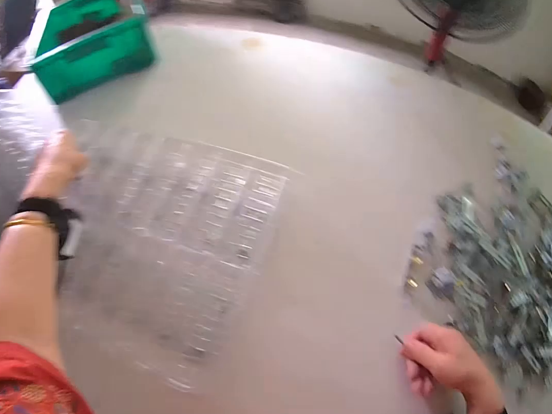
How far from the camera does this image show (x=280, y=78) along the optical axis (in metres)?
0.69

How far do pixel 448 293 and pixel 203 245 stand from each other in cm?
37.7

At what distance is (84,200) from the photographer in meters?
0.46

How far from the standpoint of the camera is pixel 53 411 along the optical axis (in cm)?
16.7

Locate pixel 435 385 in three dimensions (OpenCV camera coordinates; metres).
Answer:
(0.231, 0.237, 0.346)

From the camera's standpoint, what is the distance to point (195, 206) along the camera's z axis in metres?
0.46

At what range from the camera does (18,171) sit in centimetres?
41.2

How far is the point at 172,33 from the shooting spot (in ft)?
2.29

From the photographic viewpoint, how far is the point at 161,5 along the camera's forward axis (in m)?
2.17

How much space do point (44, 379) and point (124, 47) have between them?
0.66 m

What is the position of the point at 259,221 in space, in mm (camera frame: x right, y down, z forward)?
(-24, 21, 453)

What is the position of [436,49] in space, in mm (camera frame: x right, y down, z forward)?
(570, -531, 889)

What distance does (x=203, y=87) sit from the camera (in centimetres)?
66.5

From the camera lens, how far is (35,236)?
0.871 ft
